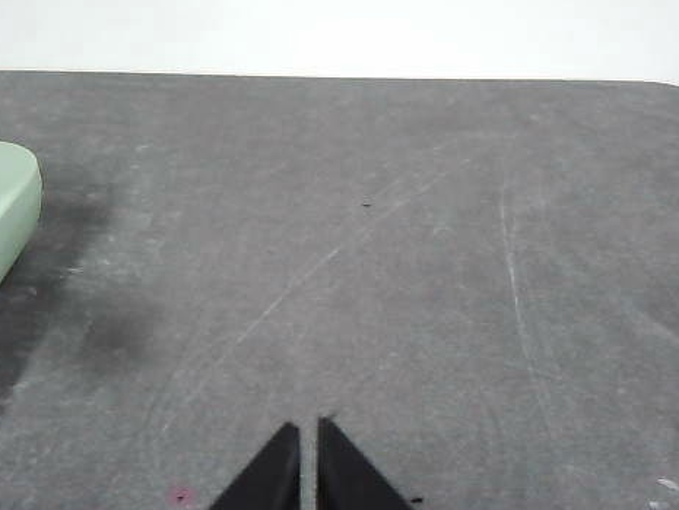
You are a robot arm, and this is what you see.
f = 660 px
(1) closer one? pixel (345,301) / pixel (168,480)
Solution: pixel (168,480)
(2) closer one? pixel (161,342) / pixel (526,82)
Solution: pixel (161,342)
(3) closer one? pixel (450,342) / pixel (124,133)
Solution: pixel (450,342)
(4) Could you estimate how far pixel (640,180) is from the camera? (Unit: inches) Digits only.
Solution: 20.4
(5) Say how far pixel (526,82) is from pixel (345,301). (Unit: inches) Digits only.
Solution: 18.1
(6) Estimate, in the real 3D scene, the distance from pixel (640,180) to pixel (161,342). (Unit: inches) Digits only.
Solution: 15.2
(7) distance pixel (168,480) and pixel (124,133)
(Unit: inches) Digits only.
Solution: 14.4
